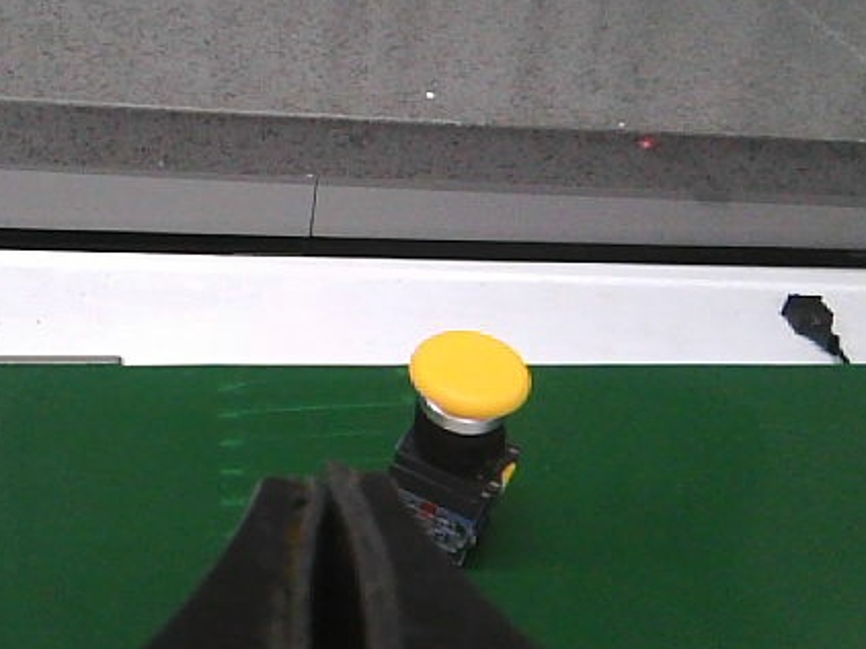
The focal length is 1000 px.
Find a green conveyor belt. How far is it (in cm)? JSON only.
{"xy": [696, 514], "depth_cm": 37.7}
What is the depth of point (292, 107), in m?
0.558
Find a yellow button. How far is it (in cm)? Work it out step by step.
Pixel: (468, 374)
Endpoints: (411, 374), (528, 374)
Size in pixels = 528 - 411 = 117 px
True size ≈ 3.6 cm
Distance = focal length · true size / size in pixels = 1000 · 3.6 / 117 = 30.8 cm
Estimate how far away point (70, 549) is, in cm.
34.2
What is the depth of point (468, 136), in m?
0.569
